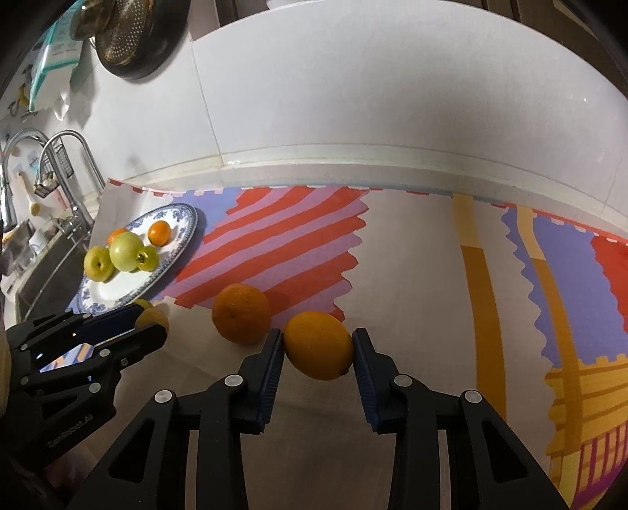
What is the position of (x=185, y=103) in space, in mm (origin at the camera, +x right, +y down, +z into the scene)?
(-190, -239, 248)

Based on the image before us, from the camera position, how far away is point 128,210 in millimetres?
336

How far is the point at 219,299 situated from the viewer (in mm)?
151

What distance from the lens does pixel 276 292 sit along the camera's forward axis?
0.19 m

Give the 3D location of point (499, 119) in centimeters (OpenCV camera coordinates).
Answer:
(19.4, -16.2, 16.5)

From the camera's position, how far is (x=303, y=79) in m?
0.20

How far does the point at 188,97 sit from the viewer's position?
240 mm

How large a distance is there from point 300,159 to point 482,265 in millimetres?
239

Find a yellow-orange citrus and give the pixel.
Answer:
(318,345)

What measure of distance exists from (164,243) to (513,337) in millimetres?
376

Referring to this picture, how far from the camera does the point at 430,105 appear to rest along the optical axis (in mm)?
189

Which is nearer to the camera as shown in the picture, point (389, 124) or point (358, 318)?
point (358, 318)

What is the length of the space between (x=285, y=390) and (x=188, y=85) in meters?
0.38

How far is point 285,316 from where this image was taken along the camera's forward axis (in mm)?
177

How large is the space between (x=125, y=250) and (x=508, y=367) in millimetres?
379

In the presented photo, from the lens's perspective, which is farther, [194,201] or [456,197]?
[194,201]

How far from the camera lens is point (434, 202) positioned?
9.44 inches
